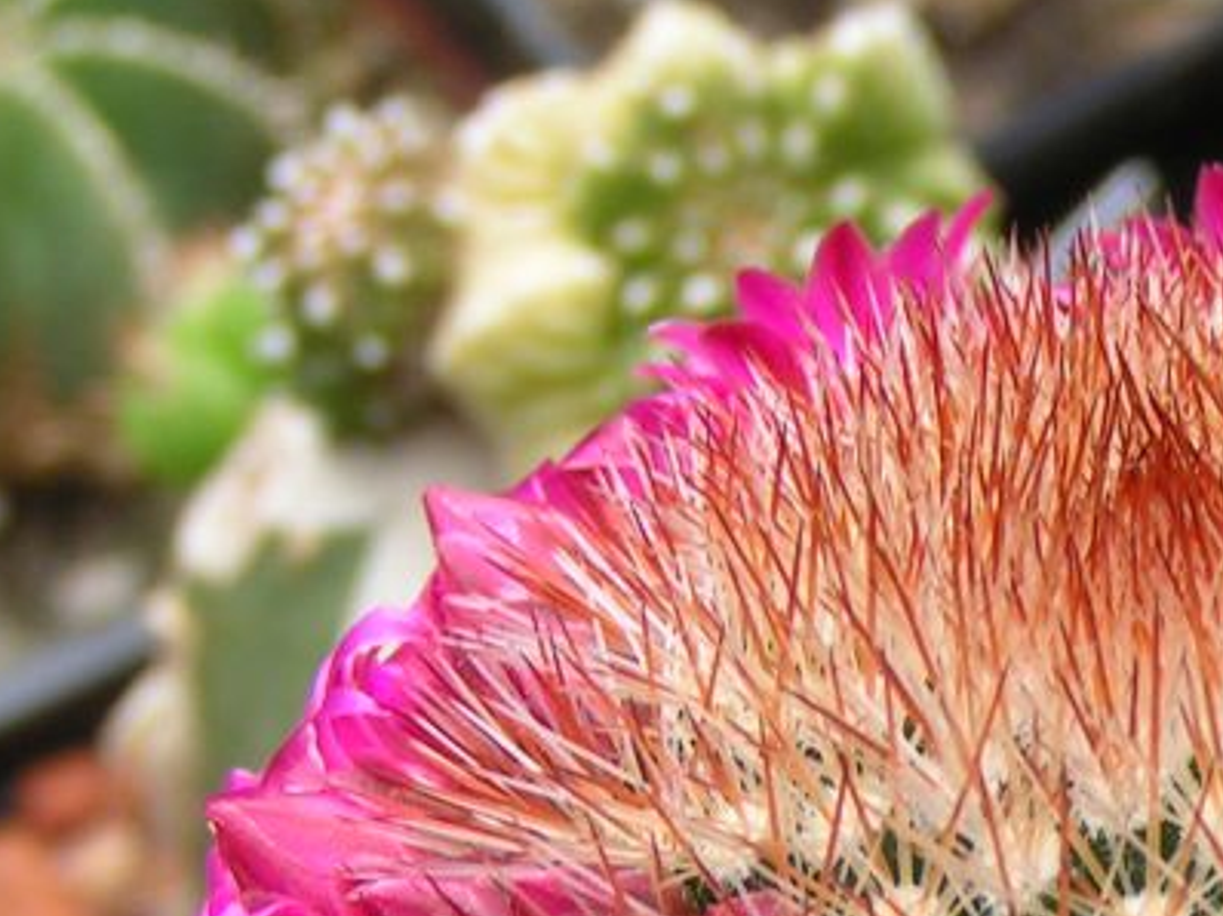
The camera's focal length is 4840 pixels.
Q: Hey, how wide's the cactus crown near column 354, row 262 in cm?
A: 1.2 centimeters
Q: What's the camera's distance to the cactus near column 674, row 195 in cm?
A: About 27.5 centimeters from the camera.
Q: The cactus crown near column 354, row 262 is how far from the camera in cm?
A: Roughly 28.3 centimeters.
